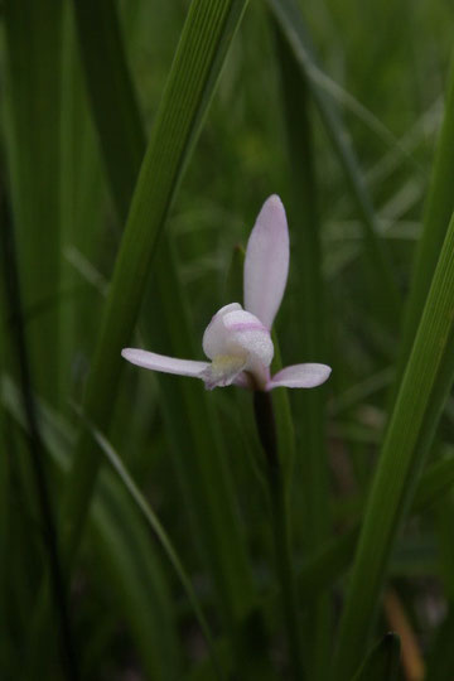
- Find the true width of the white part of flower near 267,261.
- 0.6 cm
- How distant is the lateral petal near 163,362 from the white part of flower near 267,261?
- 2.1 cm
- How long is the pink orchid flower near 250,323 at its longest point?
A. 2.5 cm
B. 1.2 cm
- A. 2.5 cm
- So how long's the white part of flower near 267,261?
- 1.7 cm
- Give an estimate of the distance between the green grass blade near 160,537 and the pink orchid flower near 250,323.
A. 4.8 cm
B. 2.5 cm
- A. 4.8 cm
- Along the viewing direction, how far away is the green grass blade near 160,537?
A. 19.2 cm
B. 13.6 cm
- A. 19.2 cm
